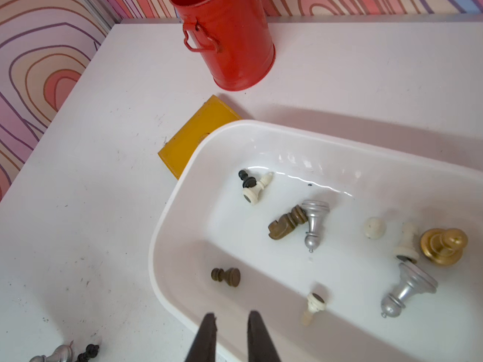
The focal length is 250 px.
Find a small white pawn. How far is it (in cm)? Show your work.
Location: (315, 303)
Opposite edges: (302, 316), (321, 297)
Span in the image = sqrt((321 - 302)**2 + (316 - 297)**2) = 27 px
Actual span ~ 2.3 cm
Depth = focal length * actual span / span in the image = 250 * 2.3 / 27 = 21.3 cm
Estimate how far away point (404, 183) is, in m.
0.192
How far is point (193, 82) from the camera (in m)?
0.387
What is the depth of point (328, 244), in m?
0.227
